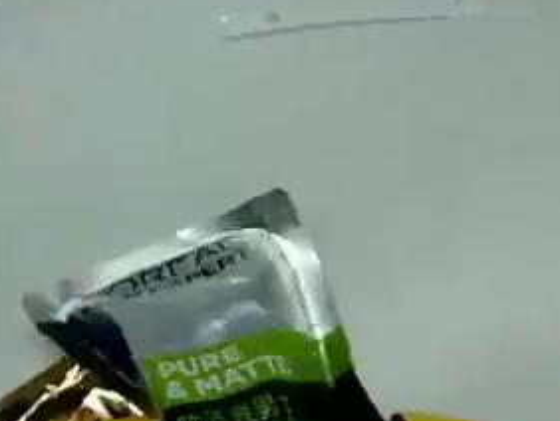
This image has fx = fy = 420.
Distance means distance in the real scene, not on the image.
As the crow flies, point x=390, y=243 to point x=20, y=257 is 16.9 centimeters.
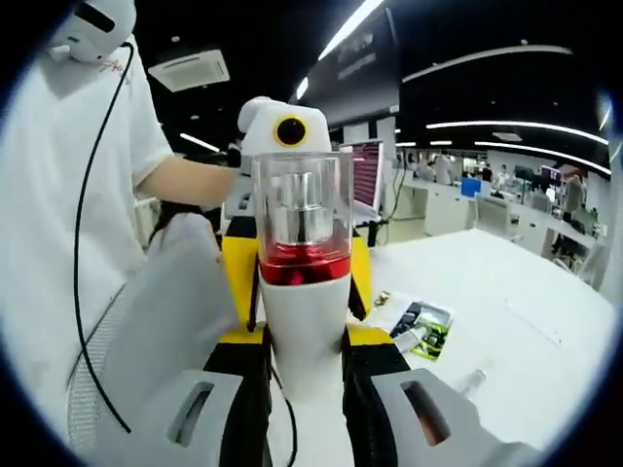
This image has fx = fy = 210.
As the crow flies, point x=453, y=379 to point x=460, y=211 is 253.2 centimeters.
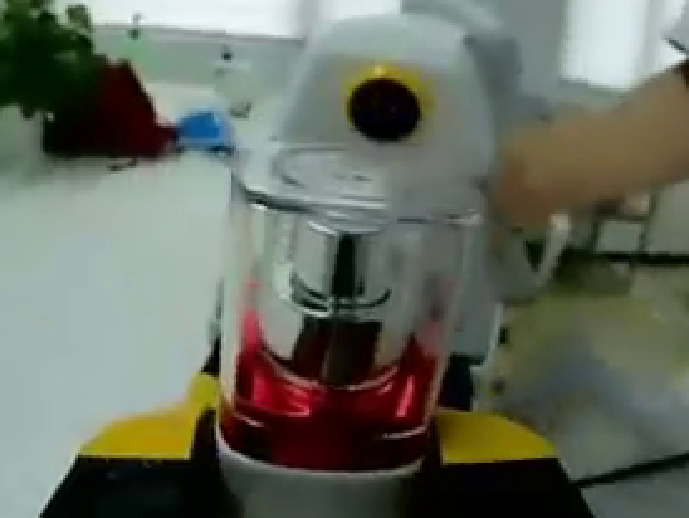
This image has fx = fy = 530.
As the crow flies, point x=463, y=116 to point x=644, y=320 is 255.9 centimeters.
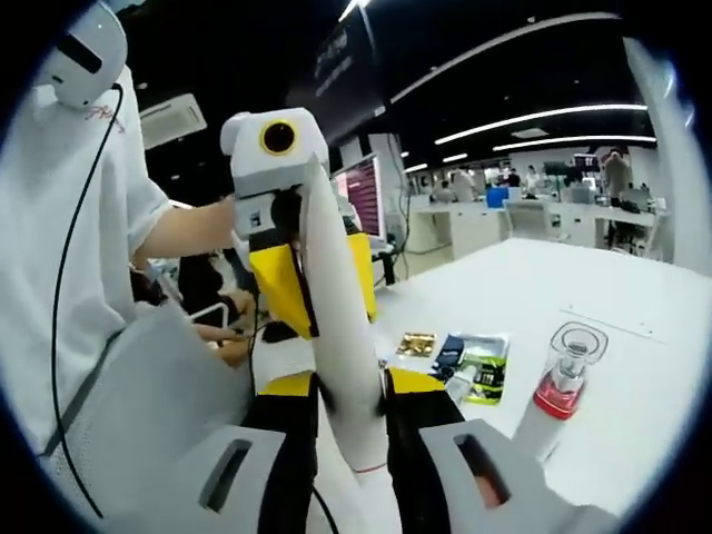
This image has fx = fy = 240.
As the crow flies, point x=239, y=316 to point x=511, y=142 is 651.0 centimeters.
